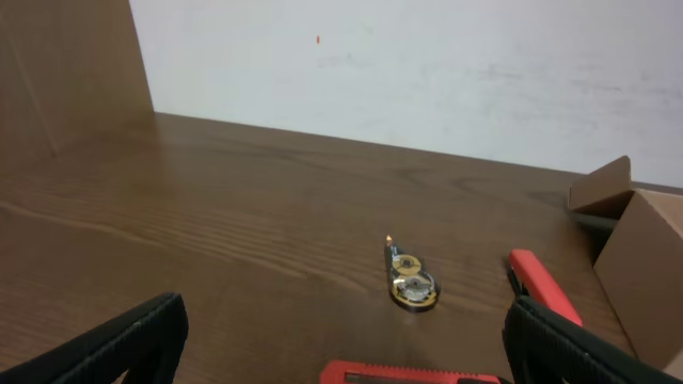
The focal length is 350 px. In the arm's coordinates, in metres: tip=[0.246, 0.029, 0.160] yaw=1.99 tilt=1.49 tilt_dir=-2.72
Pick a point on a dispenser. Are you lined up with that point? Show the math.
Dispenser: at (411, 287)
Spot straight below the gripper: below the image
Gap right in the image ≈ 0.070 m
Gap up in the image ≈ 0.165 m
Image right, in the arm's axes = (cos(yaw), sin(yaw)) = (cos(1.99), sin(1.99)) = (-0.407, 0.913)
Image up, in the arm's axes = (-sin(yaw), cos(yaw)) = (-0.913, -0.407)
Move = gap right * image right + gap up * image up = 0.070 * (-0.407, 0.913) + 0.165 * (-0.913, -0.407) = (-0.179, -0.003) m
Goal = tip + move = (0.246, 0.029) + (-0.179, -0.003) = (0.067, 0.026) m
Distance to move = sqrt((-0.179)^2 + (-0.003)^2) = 0.179 m
Lined up (within 0.02 m)? 0.179 >= 0.02, so no
